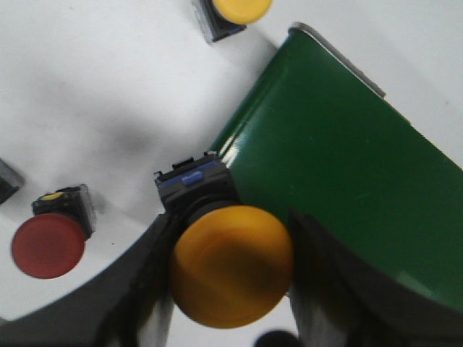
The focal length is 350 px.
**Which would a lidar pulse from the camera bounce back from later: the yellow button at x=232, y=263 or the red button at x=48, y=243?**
the red button

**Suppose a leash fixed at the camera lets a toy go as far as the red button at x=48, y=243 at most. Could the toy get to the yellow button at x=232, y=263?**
yes

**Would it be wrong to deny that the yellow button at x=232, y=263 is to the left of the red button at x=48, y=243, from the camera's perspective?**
no

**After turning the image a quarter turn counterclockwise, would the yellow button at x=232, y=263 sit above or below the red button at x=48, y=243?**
above

